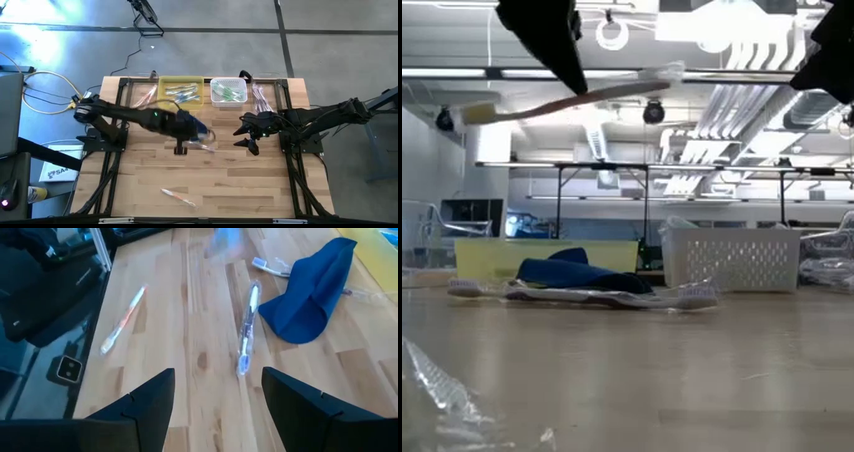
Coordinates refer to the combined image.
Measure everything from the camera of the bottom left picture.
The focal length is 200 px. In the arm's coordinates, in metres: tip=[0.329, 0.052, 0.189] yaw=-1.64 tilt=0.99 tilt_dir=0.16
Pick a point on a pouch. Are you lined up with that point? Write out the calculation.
Pouch: at (311, 290)
Going straight down, the gripper lands at: (261, 433)
Offset right in the picture ≈ 0.113 m
Offset up in the picture ≈ 0.198 m
Picture right, in the arm's axes = (cos(yaw), sin(yaw)) = (cos(-1.64), sin(-1.64)) = (-0.069, -0.998)
Picture up, in the arm's axes = (-sin(yaw), cos(yaw)) = (0.998, -0.069)
Move = offset right * picture right + offset up * picture up = 0.113 * (-0.069, -0.998) + 0.198 * (0.998, -0.069) = (0.190, -0.126) m
New position = tip + move = (0.329, 0.052) + (0.190, -0.126) = (0.519, -0.074) m
Length of the move = sqrt(0.190^2 + (-0.126)^2) = 0.228 m
Lined up (within 0.02 m)? 0.228 >= 0.02, so no
